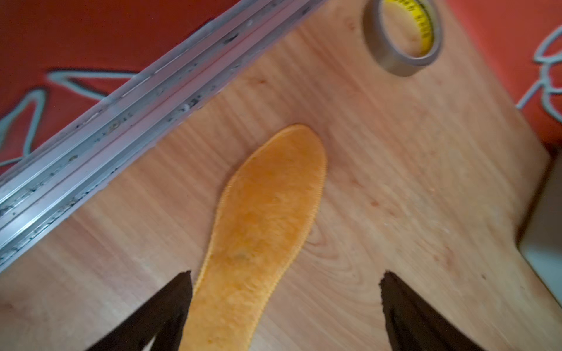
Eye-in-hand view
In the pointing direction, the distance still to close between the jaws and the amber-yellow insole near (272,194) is 8.5 cm.
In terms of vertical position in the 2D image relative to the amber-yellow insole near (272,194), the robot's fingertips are further down.
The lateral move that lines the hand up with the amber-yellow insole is 1.0 cm to the left.
